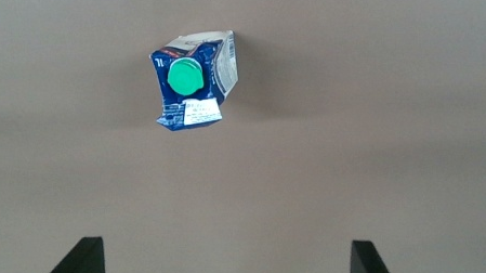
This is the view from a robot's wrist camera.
How much further along its pointing direction must the tool tip go to reach the level of the green cap in centimeters? -> Roughly 23.3cm ahead of the tips.
Compared with the jaws, is the green cap on the left or the right? -> Left!
tell me up or down in the wrist image to point at the green cap -> Move up in the image.
